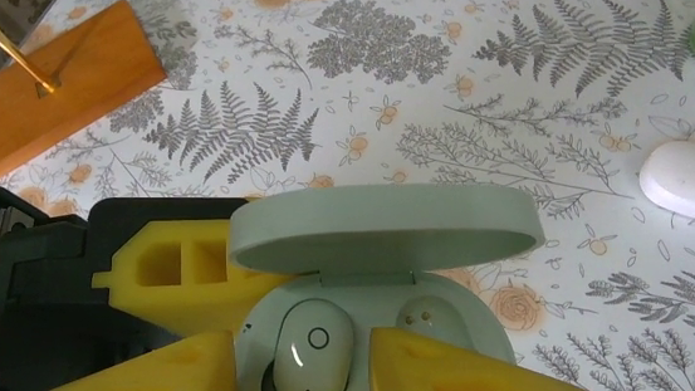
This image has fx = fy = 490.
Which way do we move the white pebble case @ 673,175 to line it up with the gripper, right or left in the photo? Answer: left
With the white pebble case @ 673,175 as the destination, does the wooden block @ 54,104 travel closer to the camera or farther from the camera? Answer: closer
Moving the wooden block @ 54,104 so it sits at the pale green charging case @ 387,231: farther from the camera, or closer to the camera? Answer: closer
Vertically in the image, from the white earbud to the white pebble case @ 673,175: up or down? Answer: up
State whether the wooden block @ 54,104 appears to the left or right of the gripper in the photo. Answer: left
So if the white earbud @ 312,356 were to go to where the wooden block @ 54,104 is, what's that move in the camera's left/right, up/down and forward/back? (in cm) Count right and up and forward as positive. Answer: -23.3, +9.5, +37.1
